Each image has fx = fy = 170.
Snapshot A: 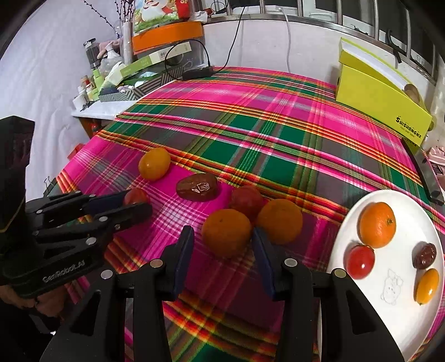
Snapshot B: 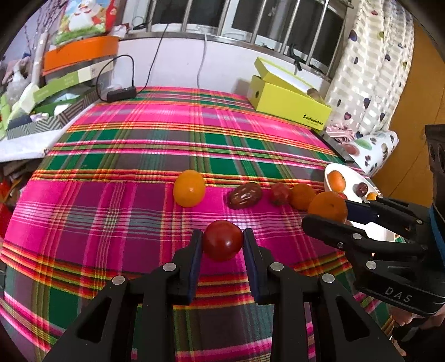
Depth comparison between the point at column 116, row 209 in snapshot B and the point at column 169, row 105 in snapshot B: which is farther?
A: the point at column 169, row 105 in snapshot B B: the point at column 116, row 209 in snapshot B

A

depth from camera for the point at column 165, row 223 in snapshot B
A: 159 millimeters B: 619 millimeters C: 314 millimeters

A

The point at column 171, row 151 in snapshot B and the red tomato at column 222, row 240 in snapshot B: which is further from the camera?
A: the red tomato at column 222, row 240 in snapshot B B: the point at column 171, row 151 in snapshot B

B

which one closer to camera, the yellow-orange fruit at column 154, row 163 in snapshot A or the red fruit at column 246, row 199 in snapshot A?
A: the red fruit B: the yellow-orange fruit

A

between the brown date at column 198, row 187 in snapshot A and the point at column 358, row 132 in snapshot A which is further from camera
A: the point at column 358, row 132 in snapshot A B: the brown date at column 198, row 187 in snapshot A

A

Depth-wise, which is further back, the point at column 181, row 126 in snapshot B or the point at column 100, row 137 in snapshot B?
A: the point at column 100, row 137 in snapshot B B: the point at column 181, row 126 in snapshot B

B

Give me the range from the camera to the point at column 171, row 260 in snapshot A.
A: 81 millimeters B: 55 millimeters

A

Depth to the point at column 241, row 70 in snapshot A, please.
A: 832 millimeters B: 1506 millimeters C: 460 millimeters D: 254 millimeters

C

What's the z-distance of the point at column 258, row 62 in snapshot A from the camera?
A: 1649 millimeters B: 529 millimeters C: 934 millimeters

B

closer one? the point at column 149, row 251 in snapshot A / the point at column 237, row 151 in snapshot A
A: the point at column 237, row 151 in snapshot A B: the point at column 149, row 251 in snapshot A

B

